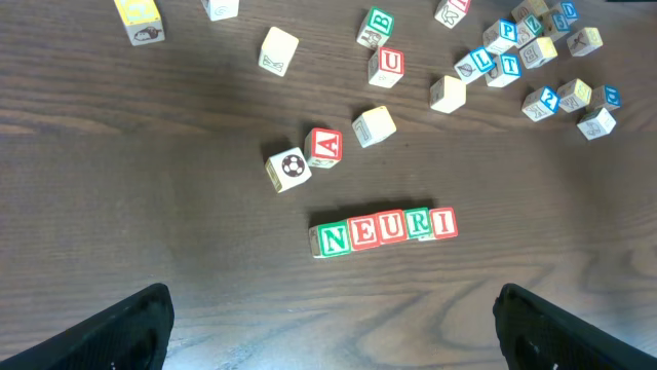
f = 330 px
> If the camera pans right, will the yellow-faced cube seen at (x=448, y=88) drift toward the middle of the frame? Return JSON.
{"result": "yes"}
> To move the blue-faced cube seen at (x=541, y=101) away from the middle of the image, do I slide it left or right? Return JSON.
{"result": "right"}
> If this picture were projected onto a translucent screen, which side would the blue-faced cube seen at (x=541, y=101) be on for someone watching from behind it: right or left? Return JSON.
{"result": "left"}
